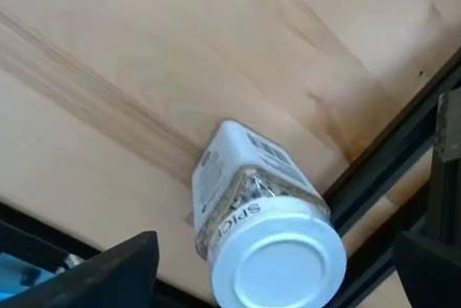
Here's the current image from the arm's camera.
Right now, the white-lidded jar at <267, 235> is 8 millimetres from the gripper tips.
